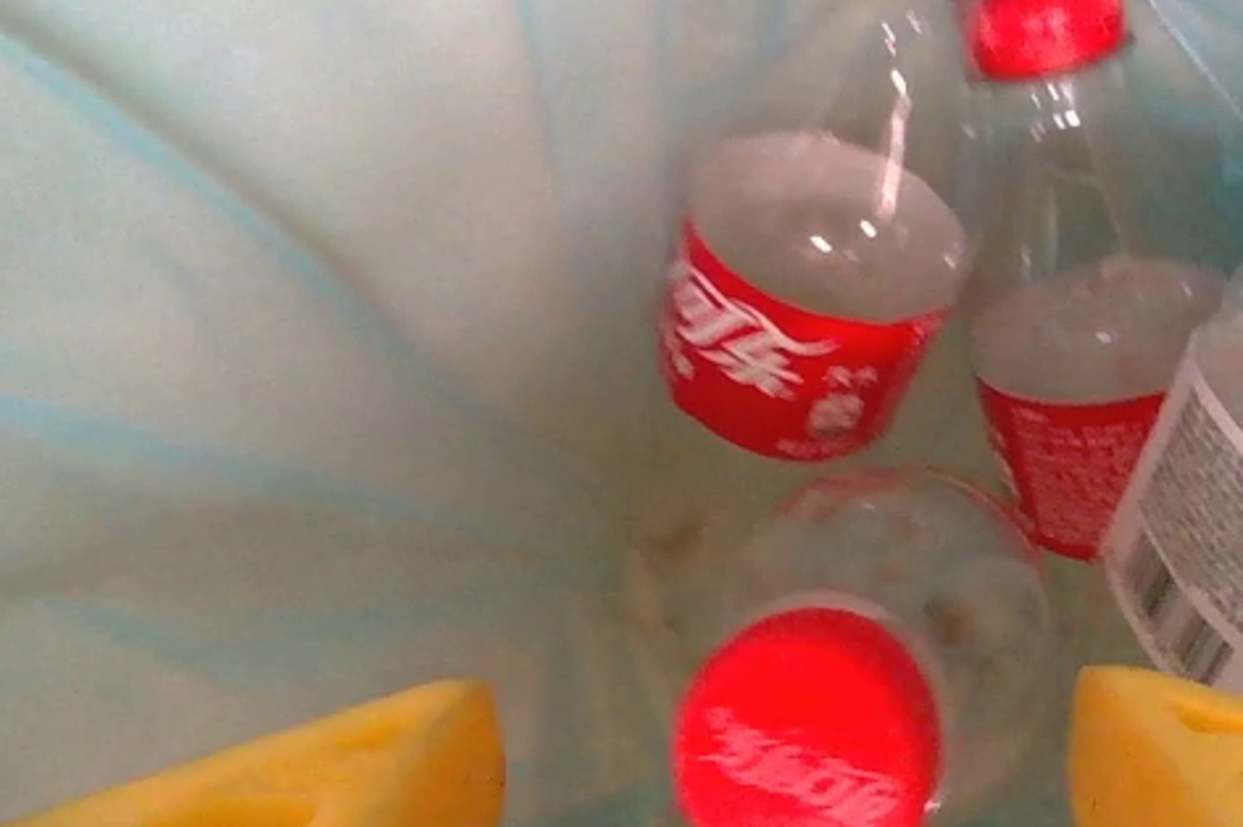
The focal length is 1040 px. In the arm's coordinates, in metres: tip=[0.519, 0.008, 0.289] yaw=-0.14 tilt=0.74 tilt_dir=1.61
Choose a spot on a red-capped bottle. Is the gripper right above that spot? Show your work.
Red-capped bottle: at (812, 744)
Where the gripper would land: (808, 713)
Gap right in the picture ≈ 0.000 m
Gap up in the picture ≈ -0.003 m
Picture right, in the arm's axes = (cos(yaw), sin(yaw)) = (cos(-0.14), sin(-0.14)) = (0.990, -0.140)
Picture up, in the arm's axes = (-sin(yaw), cos(yaw)) = (0.140, 0.990)
Move = gap right × picture right + gap up × picture up = 0.000 × (0.990, -0.140) + (-0.003) × (0.140, 0.990) = (0.000, -0.003) m
Goal = tip + move = (0.519, 0.008) + (0.000, -0.003) = (0.519, 0.005) m
Length of the move = √(0.000² + (-0.003)²) = 0.003 m
Lined up (within 0.02 m)? 0.003 < 0.02, so yes
